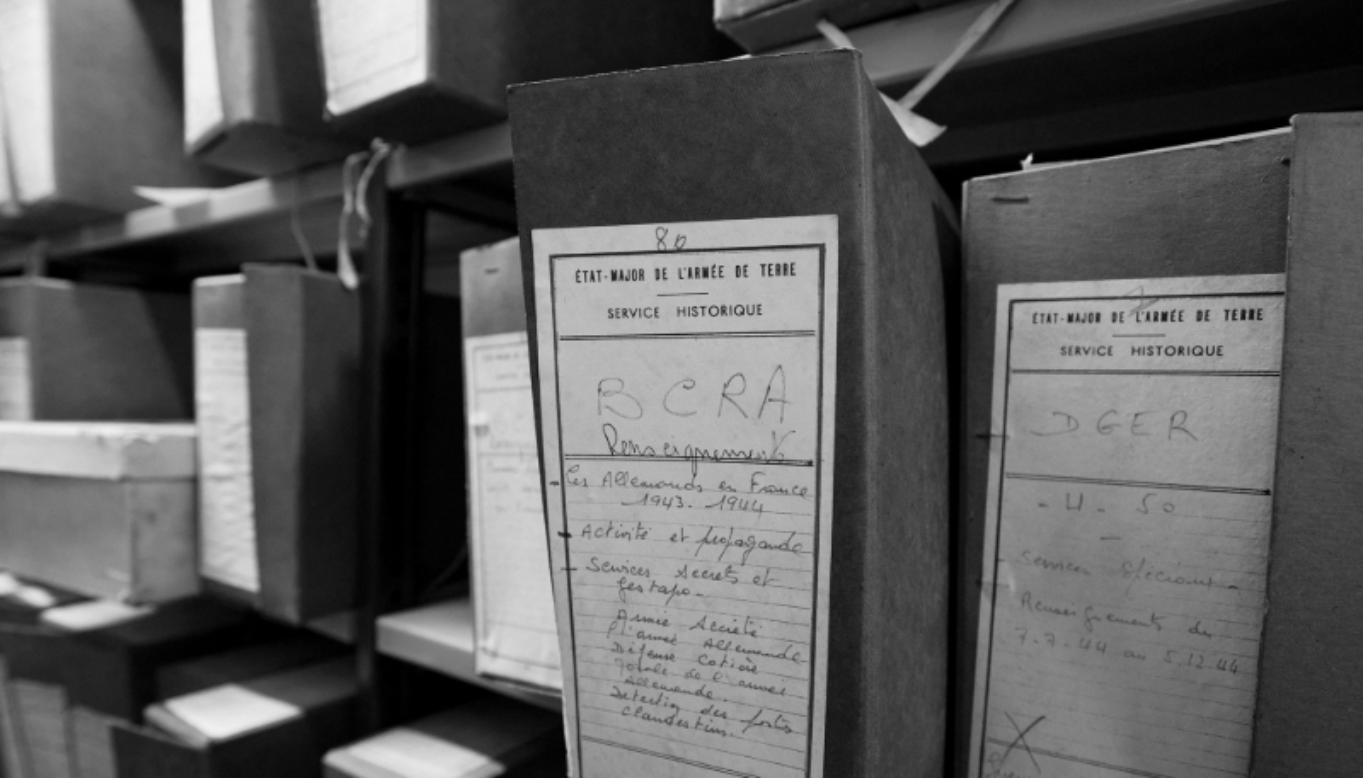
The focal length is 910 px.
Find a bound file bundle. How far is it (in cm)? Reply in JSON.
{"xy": [505, 477], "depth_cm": 69.6}
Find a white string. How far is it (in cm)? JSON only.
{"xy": [356, 205], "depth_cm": 83.6}
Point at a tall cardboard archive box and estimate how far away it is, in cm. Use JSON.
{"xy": [276, 436], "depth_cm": 80.5}
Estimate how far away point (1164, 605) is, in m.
0.489
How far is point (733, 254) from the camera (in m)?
0.445
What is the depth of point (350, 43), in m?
0.740
